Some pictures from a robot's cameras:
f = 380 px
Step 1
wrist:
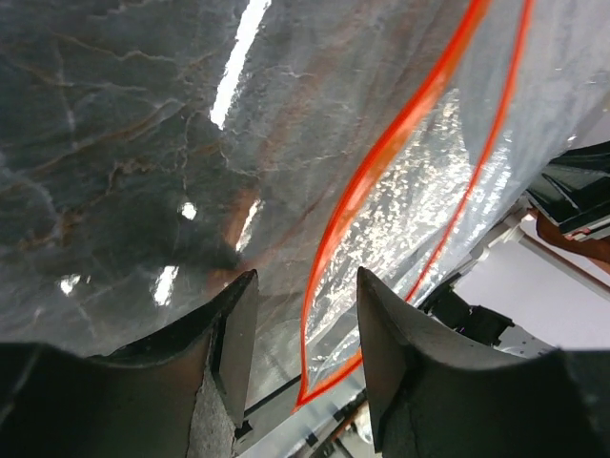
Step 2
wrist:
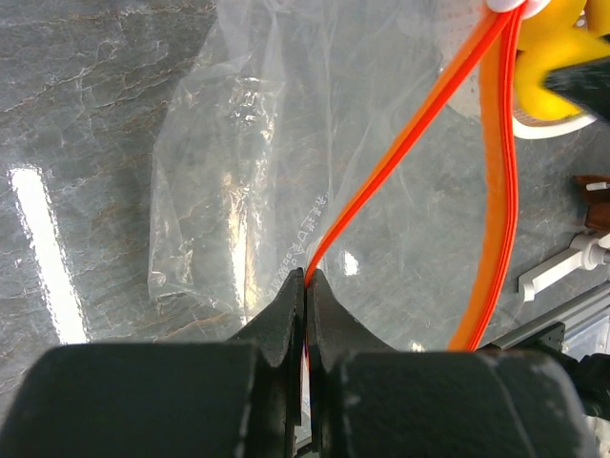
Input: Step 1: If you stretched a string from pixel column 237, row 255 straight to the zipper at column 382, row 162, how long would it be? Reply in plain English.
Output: Roughly 79 mm in a straight line.
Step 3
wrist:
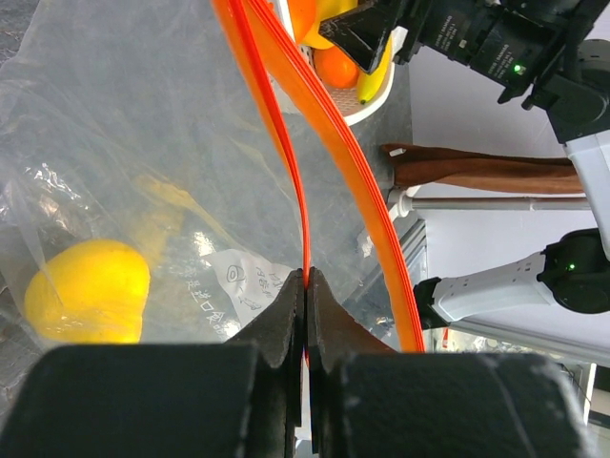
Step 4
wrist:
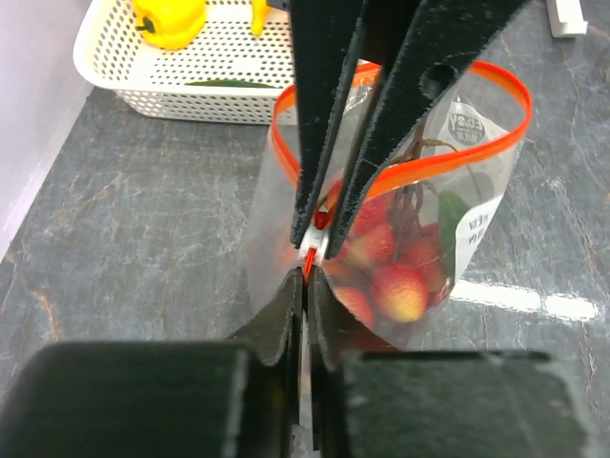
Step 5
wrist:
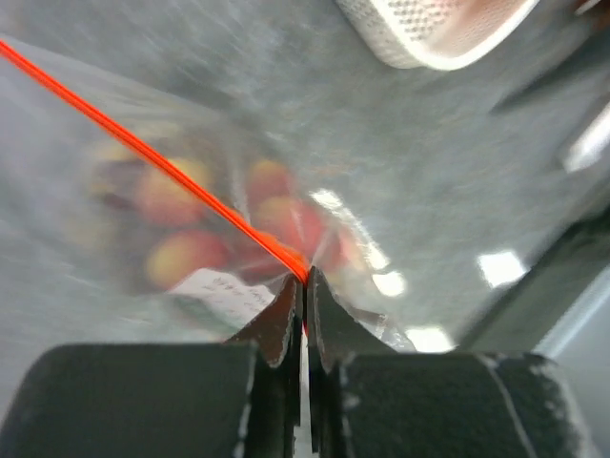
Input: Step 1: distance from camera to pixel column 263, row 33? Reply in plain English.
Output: The depth is 86 mm.
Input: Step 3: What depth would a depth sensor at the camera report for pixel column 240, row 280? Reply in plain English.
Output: Its depth is about 439 mm.
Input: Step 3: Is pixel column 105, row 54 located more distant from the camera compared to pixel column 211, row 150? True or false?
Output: false
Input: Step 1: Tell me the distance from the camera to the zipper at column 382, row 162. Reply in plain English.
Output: Around 173 mm.
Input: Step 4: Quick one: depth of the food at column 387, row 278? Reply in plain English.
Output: The food at column 387, row 278 sits about 222 mm away.
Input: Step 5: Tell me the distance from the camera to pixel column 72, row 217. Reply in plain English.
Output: Roughly 371 mm from the viewpoint.
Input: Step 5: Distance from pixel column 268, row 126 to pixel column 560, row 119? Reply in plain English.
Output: Straight line: 429 mm.
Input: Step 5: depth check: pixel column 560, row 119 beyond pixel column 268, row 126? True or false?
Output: true
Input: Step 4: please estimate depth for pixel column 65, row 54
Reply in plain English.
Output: The depth is 498 mm.
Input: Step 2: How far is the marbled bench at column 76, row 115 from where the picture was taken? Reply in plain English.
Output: Roughly 249 mm.
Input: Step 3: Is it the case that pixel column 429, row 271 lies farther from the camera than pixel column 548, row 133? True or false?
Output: true
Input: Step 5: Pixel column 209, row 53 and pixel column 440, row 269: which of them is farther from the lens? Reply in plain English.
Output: Pixel column 440, row 269 is further away.
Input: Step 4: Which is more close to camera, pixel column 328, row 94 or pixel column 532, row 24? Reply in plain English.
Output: Closer: pixel column 328, row 94
